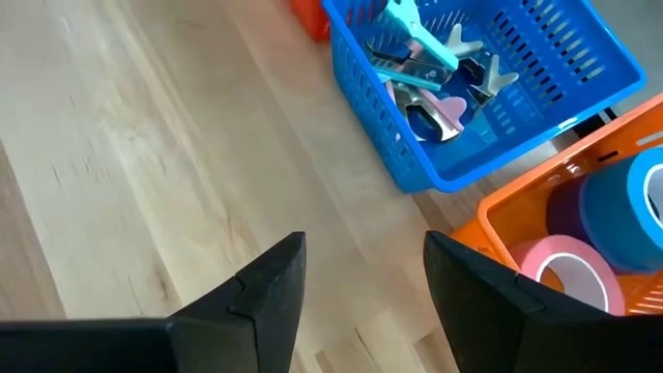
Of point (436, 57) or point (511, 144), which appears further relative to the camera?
point (511, 144)

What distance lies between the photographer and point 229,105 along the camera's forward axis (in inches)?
7.61

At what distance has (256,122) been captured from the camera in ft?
0.635

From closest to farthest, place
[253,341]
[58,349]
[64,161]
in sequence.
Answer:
[58,349] < [253,341] < [64,161]

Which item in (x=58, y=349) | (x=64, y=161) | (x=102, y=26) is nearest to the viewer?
(x=58, y=349)

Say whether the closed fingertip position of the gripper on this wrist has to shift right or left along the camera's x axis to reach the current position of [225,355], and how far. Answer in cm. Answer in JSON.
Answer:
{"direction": "left", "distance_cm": 2.6}

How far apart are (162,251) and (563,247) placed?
205mm

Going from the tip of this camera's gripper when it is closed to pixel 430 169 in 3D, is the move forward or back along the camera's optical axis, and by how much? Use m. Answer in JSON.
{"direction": "forward", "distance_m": 0.030}

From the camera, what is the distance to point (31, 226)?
0.155m

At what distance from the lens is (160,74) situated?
19.1cm

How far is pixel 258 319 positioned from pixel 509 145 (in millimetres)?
198

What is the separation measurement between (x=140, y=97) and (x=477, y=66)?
0.668ft

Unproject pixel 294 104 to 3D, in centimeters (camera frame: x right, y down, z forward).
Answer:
(-2.6, -5.0, 20.2)

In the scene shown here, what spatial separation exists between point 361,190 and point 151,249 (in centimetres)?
11.2

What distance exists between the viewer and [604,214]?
0.174 metres

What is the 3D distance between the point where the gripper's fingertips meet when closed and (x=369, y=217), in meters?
0.080

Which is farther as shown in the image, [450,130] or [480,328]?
[450,130]

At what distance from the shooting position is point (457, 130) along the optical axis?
0.192m

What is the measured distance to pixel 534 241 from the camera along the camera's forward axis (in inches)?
7.08

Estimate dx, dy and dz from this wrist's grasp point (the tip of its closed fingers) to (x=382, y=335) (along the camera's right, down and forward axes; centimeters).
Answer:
(1.3, 5.7, 6.2)

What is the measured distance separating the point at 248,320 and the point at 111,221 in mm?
142

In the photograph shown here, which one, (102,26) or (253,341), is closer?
(253,341)

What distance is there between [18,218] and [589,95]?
0.317 metres

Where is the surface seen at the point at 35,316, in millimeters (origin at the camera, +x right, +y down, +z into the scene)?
(-132, 56, 145)

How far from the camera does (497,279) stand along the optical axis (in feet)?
0.237

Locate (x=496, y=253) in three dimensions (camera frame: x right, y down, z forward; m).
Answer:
(0.066, 0.027, 0.138)

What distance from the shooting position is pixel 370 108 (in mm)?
176
